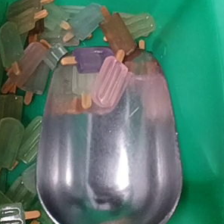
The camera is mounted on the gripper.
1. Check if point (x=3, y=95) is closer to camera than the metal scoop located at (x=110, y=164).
No.
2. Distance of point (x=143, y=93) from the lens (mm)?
Roughly 119 millimeters.
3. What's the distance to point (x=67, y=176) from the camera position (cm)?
Roughly 9.3 centimeters.
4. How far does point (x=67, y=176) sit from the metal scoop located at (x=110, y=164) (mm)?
Roughly 17 millimeters.
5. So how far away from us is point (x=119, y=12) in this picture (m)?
Roughly 0.154 meters.
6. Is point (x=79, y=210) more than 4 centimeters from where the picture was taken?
Yes.
